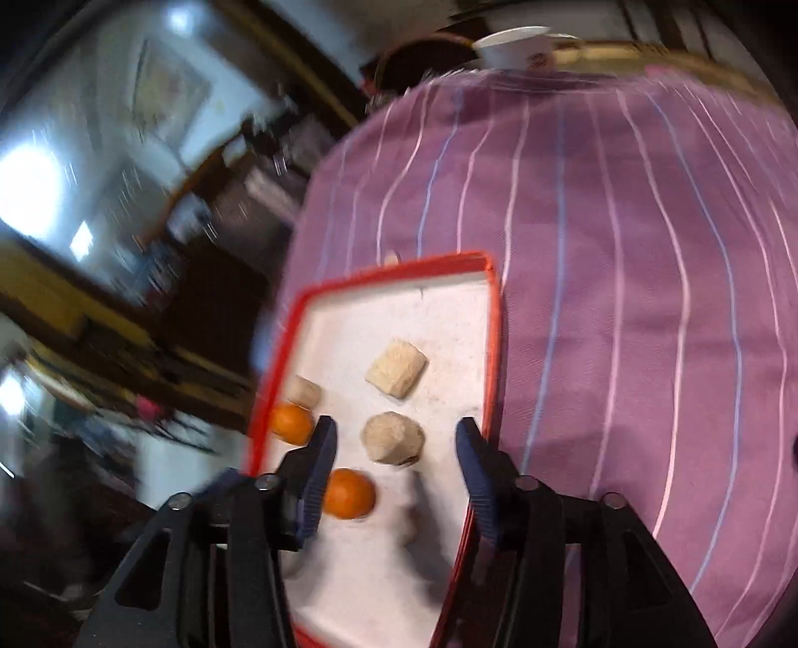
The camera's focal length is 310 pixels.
[request] Give your best guess for how wide the roll is. Use millimeters. Format: JSON
[reply] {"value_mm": 39}
